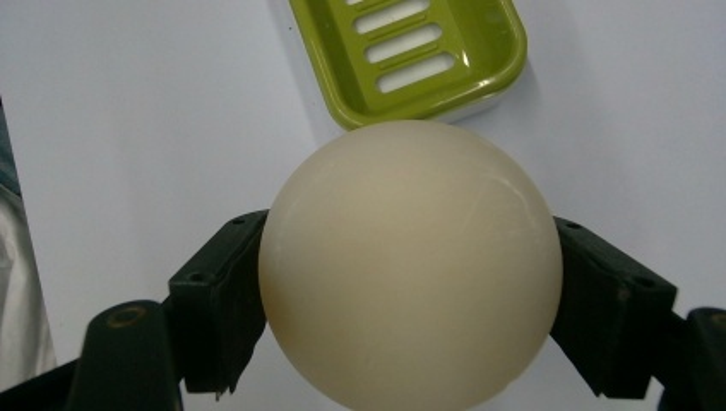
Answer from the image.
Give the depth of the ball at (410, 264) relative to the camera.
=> 7.1 centimeters
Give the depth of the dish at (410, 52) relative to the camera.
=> 19.2 centimeters
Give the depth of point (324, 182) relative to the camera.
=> 7.5 centimeters
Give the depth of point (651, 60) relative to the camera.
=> 19.2 centimeters
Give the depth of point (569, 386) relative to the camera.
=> 18.1 centimeters
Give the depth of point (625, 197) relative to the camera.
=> 18.7 centimeters
